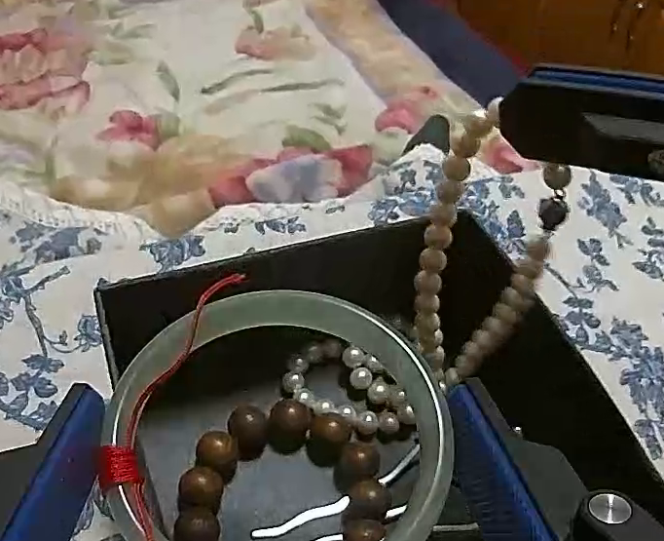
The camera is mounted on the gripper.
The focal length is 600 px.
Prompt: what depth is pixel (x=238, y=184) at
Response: approximately 26.6in

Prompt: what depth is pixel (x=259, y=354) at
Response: approximately 8.1in

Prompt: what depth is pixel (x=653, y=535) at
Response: approximately 2.8in

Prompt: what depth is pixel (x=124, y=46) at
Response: approximately 36.8in

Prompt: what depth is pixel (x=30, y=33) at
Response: approximately 36.9in

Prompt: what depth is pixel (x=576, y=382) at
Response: approximately 6.7in

